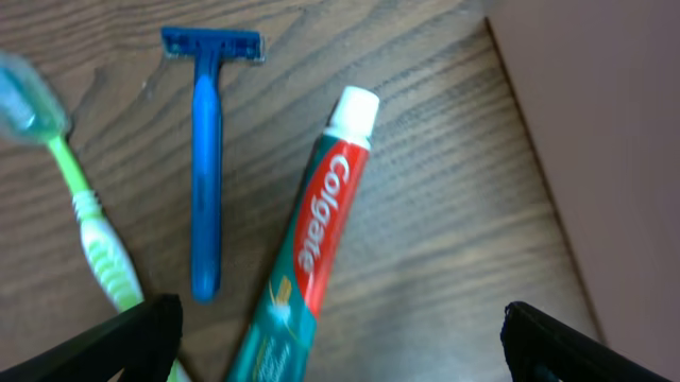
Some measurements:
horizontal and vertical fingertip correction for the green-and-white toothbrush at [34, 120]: left 11.6 centimeters; up 4.0 centimeters
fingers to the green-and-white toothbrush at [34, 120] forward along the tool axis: 5.8 centimeters
